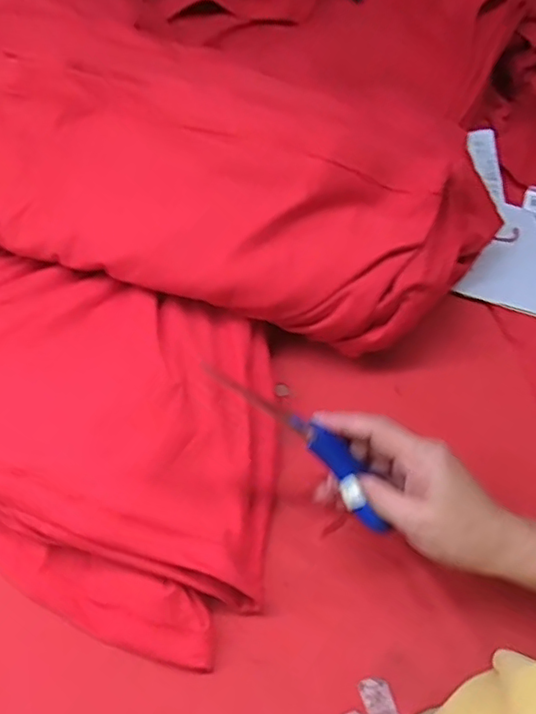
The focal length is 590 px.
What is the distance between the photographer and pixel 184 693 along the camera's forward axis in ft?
1.22

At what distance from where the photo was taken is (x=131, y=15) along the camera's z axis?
57.0 cm

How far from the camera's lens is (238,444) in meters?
0.43

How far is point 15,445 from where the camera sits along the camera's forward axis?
411mm

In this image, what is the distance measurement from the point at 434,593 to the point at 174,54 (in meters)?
0.46

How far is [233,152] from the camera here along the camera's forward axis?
45.3cm

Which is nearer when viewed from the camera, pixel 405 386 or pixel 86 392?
pixel 86 392

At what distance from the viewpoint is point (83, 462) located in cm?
40.7

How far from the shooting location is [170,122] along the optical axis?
1.514 ft

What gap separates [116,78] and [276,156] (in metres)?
0.15

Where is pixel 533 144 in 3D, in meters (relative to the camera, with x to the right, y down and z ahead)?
(0.276, -0.220, 0.663)

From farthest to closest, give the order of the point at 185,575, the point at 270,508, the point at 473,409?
the point at 473,409
the point at 270,508
the point at 185,575

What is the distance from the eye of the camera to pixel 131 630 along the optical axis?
0.39 meters

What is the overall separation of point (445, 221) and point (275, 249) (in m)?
0.14

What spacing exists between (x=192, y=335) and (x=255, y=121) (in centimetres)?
16.6

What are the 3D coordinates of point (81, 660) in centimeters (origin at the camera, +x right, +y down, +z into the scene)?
(-12.8, 20.8, 38.3)

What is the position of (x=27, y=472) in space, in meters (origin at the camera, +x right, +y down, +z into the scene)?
(-0.171, 0.082, 0.404)

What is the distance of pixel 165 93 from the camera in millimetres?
468

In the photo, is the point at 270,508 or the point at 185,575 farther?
the point at 270,508

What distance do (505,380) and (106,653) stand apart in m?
0.39

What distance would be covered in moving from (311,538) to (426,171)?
0.937 feet

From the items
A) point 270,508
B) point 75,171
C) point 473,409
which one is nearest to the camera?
point 270,508

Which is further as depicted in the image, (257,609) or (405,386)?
(405,386)
